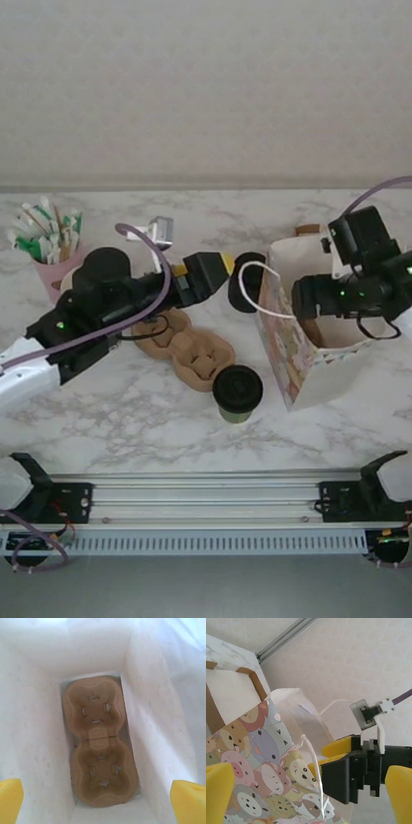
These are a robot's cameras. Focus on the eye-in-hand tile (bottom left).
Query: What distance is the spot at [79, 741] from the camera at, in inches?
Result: Depth: 12.3 in.
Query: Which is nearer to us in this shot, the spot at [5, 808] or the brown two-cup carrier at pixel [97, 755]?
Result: Looks like the spot at [5, 808].
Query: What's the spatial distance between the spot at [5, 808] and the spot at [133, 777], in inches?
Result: roughly 8.8 in
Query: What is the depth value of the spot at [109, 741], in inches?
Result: I'd say 11.6 in.
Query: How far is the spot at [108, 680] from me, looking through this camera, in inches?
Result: Roughly 11.3 in.
